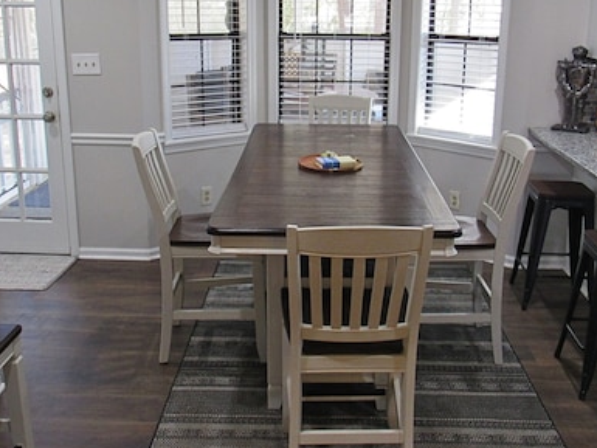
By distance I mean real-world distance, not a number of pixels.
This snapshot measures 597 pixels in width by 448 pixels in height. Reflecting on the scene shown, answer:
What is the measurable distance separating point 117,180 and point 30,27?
1.04m

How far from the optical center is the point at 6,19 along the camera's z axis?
405cm

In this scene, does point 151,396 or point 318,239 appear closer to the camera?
point 318,239

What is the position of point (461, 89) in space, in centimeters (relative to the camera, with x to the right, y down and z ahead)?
(105, -87, 439)

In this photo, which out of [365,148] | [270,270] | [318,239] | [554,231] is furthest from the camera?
[554,231]

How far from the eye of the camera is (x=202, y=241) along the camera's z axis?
3.08 m

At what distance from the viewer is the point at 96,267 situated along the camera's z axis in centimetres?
437

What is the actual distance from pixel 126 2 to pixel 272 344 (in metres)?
2.35

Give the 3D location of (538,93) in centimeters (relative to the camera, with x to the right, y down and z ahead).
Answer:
(145, -79, 410)

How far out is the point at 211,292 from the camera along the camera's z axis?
3982 millimetres

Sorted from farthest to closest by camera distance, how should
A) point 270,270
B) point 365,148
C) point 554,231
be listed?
1. point 554,231
2. point 365,148
3. point 270,270

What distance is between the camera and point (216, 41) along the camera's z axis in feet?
14.5

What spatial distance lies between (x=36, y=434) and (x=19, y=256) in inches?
78.7

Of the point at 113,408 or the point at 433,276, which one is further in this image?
the point at 433,276

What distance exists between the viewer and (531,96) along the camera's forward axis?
4.11m

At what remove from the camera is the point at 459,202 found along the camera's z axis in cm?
453

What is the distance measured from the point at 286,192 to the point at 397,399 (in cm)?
90

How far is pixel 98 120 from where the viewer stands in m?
4.25

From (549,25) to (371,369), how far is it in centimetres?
269

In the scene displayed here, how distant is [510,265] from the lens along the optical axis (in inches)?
171

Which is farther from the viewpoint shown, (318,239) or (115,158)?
(115,158)

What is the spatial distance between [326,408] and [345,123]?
2078 mm

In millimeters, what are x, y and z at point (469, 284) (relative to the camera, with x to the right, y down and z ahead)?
(926, 325, 3775)
